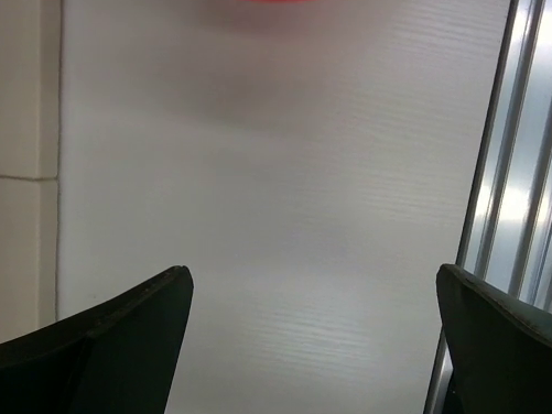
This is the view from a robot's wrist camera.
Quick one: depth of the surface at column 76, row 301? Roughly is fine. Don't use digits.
Thirty-four centimetres.
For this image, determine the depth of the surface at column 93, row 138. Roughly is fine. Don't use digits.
Thirty-two centimetres.
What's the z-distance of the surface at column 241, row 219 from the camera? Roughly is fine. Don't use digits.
Thirty-two centimetres.
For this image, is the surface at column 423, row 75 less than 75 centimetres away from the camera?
Yep.
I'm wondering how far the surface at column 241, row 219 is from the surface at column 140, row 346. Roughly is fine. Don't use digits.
Twenty-two centimetres.
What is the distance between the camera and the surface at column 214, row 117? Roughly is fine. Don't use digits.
Thirty-two centimetres.
